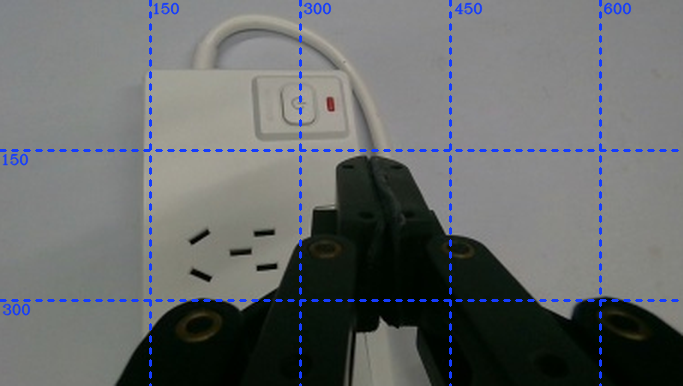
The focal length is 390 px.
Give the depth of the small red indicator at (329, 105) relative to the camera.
The camera is 6.5 inches from the small red indicator at (329, 105).

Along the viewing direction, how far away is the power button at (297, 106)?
About 6.4 inches from the camera.

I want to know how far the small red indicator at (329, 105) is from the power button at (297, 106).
My estimate is 0.6 inches.

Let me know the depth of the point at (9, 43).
Roughly 6.7 inches from the viewpoint.

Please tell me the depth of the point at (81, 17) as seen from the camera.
7.1 inches or so.

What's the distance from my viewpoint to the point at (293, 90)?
Close to 6.4 inches.

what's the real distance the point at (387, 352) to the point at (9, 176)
They're about 6.5 inches apart.

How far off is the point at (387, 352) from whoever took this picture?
Approximately 5.7 inches.

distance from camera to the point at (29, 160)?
Maybe 6.3 inches.

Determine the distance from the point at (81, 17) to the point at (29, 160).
Roughly 2.9 inches.

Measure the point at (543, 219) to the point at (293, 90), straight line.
Roughly 5.6 inches in a straight line.

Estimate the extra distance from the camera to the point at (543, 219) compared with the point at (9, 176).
Approximately 1.8 inches.

